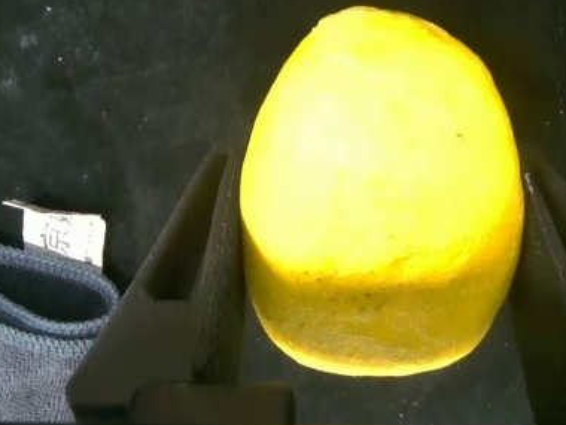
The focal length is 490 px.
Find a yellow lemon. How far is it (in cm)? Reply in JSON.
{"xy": [383, 191], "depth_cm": 9.0}
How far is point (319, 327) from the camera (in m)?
0.103
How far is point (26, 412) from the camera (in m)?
0.139
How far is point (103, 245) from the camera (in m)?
0.135
